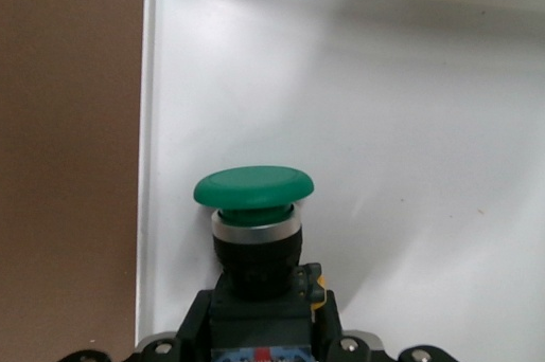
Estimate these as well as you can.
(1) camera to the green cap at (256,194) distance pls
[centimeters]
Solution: It's roughly 12.7 cm from the lens.
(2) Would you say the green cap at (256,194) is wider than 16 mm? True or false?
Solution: true
